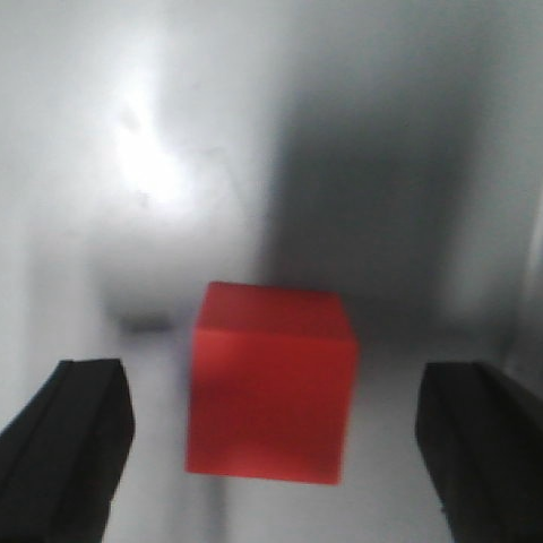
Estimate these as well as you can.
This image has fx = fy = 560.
the red block width across: 1.4 in.
measured depth of the red block: 4.7 in.
